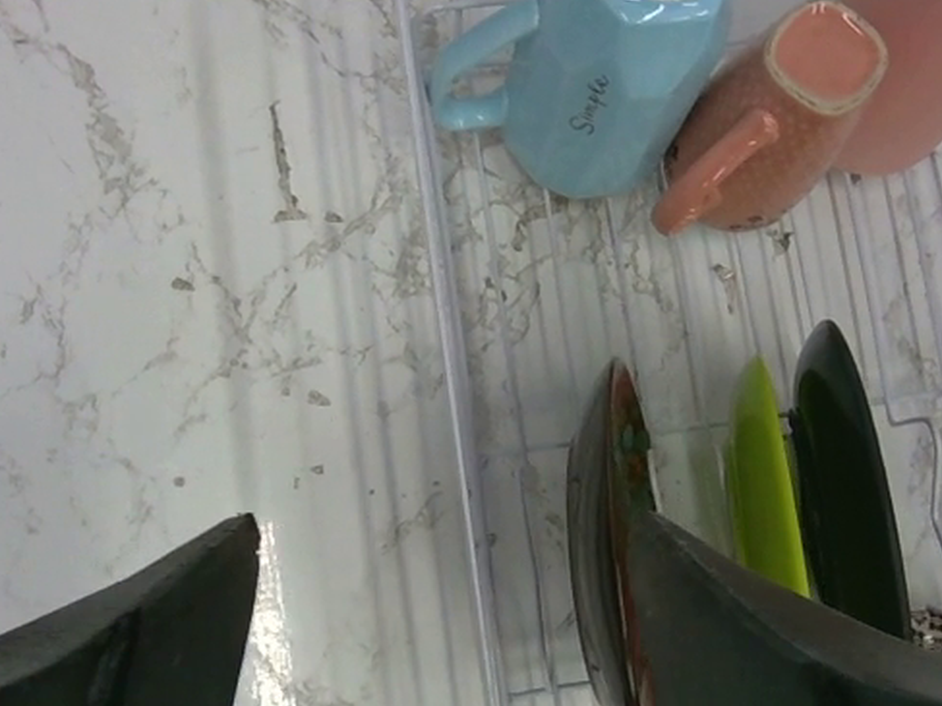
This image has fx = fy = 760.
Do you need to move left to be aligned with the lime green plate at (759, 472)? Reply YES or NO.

NO

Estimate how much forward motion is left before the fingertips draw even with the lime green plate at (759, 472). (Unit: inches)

2.7 inches in the pointing direction.

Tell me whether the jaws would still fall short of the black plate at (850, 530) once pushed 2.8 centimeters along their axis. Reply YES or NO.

YES

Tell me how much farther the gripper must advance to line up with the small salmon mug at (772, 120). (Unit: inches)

Something like 7.7 inches.

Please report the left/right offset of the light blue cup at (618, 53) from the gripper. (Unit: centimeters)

Close to 6.2 centimeters to the right.

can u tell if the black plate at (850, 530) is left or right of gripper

That's right.

